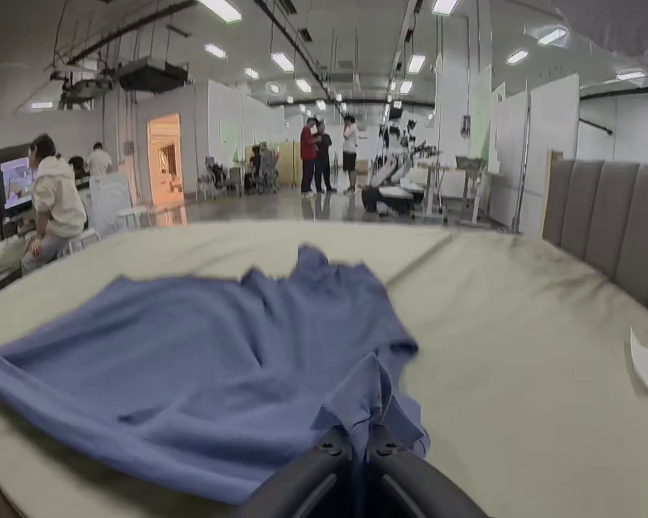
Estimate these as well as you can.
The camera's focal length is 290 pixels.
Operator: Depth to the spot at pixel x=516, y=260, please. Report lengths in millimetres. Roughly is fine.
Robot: 699 millimeters
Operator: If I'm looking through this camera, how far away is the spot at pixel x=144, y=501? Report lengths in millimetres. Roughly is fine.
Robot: 152 millimeters
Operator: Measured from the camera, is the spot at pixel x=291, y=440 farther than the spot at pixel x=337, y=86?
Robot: No
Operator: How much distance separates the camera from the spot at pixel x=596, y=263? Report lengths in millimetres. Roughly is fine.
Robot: 614 millimeters
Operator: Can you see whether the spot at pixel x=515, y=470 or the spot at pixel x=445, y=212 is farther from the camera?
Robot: The spot at pixel x=445, y=212
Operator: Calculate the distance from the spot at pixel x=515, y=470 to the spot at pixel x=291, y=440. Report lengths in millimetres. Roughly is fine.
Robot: 185 millimeters
